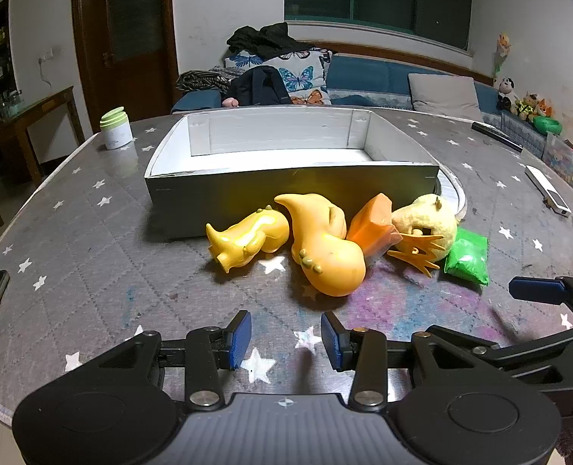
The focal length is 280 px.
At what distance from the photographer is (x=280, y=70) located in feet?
4.894

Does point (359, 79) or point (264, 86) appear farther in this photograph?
point (359, 79)

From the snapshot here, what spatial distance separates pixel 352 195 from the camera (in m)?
0.258

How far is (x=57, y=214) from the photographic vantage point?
0.318m

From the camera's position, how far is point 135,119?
205.7 cm

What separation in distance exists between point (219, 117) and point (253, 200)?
0.196 metres

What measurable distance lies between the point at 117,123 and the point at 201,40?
1675mm

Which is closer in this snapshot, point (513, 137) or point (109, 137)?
point (109, 137)

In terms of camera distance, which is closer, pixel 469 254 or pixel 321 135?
pixel 469 254

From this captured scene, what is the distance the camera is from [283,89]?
137.3 centimetres

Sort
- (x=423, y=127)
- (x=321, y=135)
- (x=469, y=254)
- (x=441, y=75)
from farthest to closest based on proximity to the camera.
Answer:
(x=441, y=75) > (x=423, y=127) > (x=321, y=135) > (x=469, y=254)

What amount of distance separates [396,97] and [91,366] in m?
2.230

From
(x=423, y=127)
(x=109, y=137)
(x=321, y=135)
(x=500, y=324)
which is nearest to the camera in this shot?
(x=500, y=324)

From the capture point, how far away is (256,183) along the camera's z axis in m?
0.235

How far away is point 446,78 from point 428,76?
14.7 centimetres

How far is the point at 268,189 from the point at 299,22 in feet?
8.208

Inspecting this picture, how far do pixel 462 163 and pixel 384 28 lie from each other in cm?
254.1

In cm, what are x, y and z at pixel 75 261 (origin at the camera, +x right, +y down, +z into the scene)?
(-23.2, 2.8, 24.5)

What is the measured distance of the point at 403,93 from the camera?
1827 millimetres

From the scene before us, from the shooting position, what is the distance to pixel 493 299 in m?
0.207

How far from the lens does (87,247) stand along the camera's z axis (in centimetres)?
26.2

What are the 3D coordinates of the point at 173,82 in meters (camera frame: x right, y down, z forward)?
(-0.851, -1.159, 1.807)

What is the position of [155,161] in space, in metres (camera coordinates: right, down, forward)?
(-0.125, -0.069, 0.243)
